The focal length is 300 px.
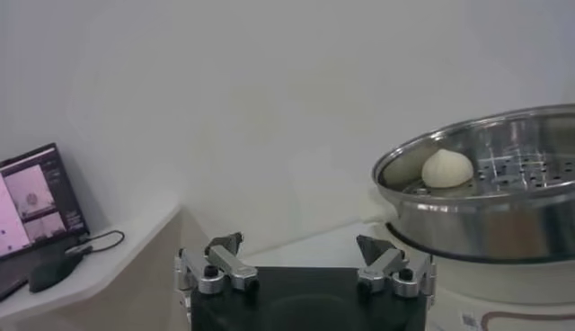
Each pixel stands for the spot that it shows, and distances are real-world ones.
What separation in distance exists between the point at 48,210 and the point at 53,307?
39.7 centimetres

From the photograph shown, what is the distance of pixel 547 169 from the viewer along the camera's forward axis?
420mm

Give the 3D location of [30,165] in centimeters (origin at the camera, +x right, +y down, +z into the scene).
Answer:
(-65.1, -0.4, 73.5)

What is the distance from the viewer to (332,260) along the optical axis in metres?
0.654

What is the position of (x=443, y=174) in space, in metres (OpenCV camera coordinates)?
(0.248, 0.012, 0.472)

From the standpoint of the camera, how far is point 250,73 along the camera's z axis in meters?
0.698

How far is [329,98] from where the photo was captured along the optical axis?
0.702 meters

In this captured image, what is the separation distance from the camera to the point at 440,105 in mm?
683

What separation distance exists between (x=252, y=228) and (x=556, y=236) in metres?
0.637

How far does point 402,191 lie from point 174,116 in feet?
1.815

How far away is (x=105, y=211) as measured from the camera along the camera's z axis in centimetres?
79.8

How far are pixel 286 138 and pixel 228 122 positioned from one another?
0.146 metres

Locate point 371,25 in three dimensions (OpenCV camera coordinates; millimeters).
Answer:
(185, -315, 657)

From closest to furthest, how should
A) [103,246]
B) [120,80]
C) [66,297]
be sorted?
[66,297] < [103,246] < [120,80]

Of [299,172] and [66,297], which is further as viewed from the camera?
[299,172]

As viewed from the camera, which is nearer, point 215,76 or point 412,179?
point 412,179

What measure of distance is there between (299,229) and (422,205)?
49.6 centimetres

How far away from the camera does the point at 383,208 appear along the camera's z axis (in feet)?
1.228

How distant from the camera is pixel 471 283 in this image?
32.2 centimetres

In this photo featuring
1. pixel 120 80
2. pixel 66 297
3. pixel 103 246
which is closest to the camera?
pixel 66 297

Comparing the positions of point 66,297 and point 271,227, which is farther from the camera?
point 271,227

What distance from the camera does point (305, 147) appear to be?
0.732 metres

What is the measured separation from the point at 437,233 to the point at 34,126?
936 mm
